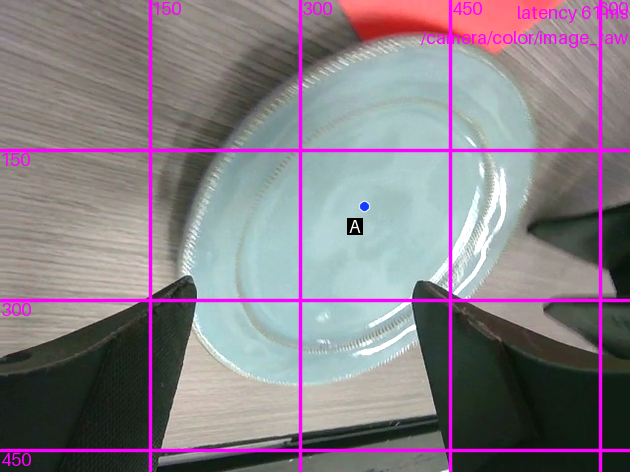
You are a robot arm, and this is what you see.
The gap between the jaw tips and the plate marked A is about 8.7 cm.
